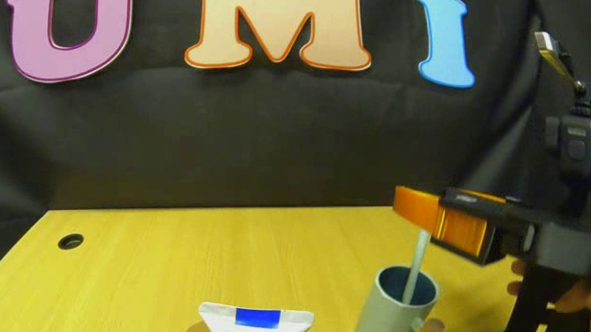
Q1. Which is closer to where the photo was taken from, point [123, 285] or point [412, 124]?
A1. Closer: point [123, 285]

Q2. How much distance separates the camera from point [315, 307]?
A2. Looks like 37.5 cm.

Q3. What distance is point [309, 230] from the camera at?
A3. That's 58.4 cm.

